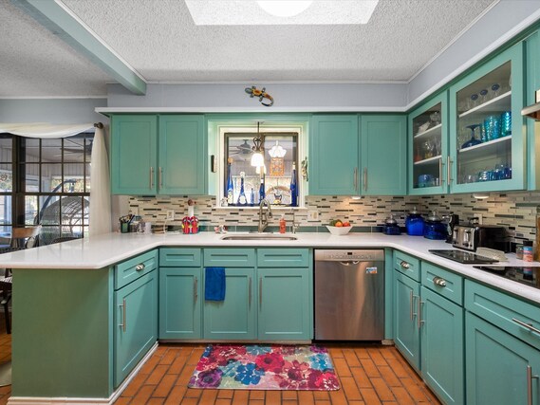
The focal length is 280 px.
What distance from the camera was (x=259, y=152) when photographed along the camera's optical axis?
3.18 m

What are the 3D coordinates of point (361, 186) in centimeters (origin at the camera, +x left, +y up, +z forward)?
(-91, 16, 282)

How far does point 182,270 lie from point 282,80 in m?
2.09

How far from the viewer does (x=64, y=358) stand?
178 centimetres

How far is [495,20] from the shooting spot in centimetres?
176

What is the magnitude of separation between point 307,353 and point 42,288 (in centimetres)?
196

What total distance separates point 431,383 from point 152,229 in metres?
2.83

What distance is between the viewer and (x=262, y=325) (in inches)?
97.5

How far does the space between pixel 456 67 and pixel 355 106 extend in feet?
2.93

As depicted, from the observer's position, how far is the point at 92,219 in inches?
120

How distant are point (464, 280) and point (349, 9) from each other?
1797mm

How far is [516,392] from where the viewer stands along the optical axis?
1172 mm

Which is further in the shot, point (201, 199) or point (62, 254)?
point (201, 199)

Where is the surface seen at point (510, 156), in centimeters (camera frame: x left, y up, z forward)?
(-136, 26, 159)

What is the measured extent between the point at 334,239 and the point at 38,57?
304 centimetres

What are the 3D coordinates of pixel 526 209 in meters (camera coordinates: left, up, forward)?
(-1.71, -0.04, 1.87)

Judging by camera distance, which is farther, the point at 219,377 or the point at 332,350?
the point at 332,350

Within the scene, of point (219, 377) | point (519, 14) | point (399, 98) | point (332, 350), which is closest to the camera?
point (519, 14)

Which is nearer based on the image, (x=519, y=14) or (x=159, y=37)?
(x=519, y=14)

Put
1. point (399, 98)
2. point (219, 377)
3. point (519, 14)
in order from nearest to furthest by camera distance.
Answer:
point (519, 14)
point (219, 377)
point (399, 98)

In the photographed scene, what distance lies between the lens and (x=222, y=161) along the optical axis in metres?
3.30

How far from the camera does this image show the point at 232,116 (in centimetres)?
286

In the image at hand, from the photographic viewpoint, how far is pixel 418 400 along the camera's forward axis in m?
1.83
